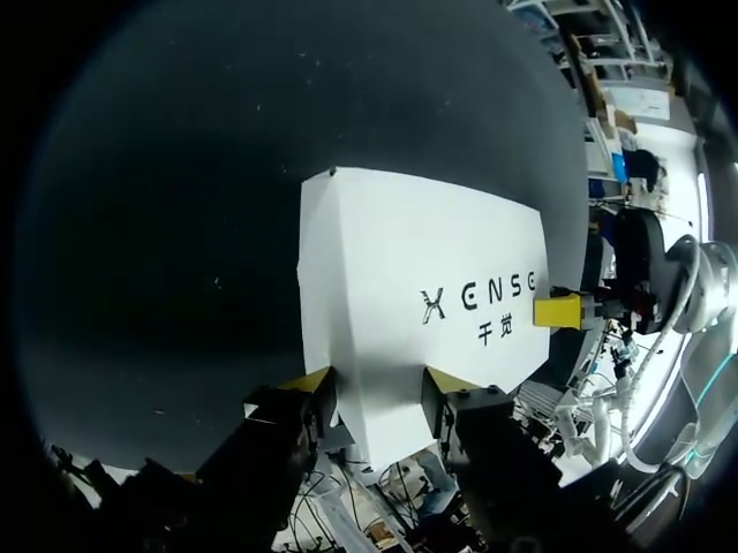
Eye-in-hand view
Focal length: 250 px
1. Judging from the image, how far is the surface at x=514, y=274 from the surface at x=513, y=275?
0.2 cm
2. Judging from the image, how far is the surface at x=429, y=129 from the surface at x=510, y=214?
9.1 cm
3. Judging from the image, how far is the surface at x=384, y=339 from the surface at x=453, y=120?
19.0 cm
